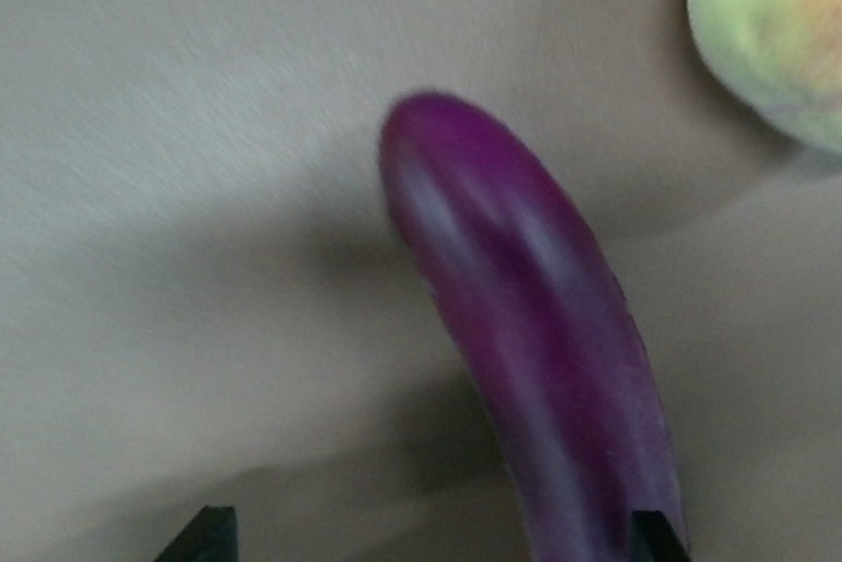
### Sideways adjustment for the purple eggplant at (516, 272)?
1.9 cm right

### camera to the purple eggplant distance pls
14.5 cm

